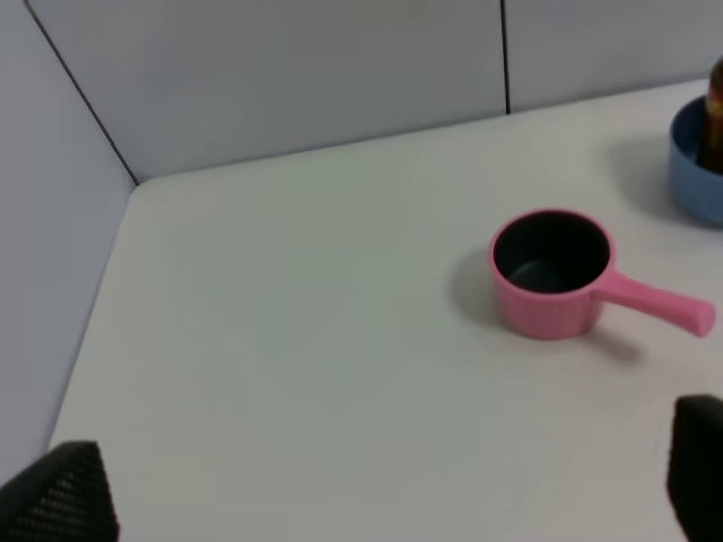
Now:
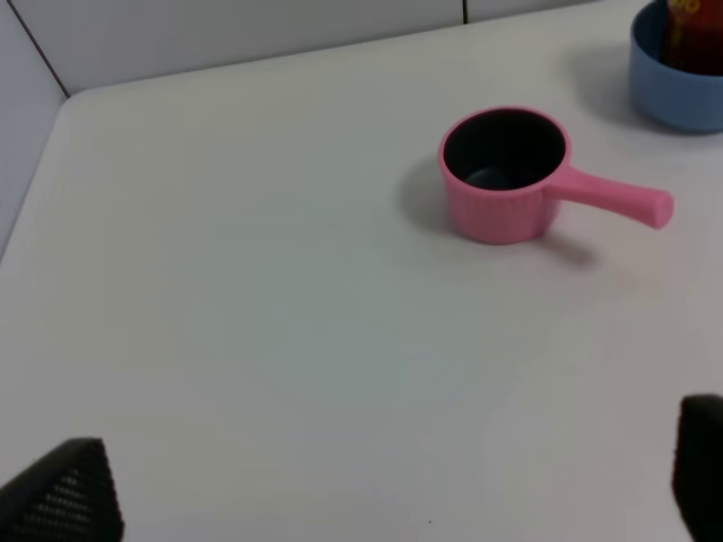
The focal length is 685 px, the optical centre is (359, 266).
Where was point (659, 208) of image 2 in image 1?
[702, 318]
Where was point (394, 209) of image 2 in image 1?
[445, 301]
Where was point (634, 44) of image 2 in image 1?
[673, 145]
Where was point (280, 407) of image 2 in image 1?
[341, 500]
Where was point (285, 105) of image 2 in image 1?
[338, 194]
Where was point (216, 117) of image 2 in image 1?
[274, 206]
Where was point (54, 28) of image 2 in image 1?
[127, 124]
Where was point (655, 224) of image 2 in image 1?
[699, 332]
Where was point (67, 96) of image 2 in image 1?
[136, 184]
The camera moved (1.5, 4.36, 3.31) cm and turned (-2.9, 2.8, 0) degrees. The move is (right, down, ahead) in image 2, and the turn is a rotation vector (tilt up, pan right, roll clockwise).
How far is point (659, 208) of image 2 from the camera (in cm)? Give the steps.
In image 1: (702, 318)
Lens distortion: small
Without the rotation = (702, 318) rotated by (2.9, -2.8, 0) degrees = (660, 282)
Parallax in y = 282 - 208 = 74 px
Pixels from centre = 282 - 266 = 16 px
Depth = (focal length · move down - pixels from centre · move ahead) / parallax = (685 · 4.36 - 16 · 3.31) / 74 = (2986.6 - 52.96) / 74 = 2933.64 / 74 = 39.6 cm
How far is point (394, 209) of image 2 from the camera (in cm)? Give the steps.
In image 1: (445, 301)
Lens distortion: small
Without the rotation = (445, 301) rotated by (2.9, -2.8, 0) degrees = (411, 266)
Parallax in y = 266 - 209 = 57 px
Pixels from centre = 266 - 266 = 0 px
Depth = (focal length · move down - pixels from centre · move ahead) / parallax = (685 · 4.36 - 0 · 3.31) / 57 = (2986.6 - 0) / 57 = 2986.6 / 57 = 52.4 cm
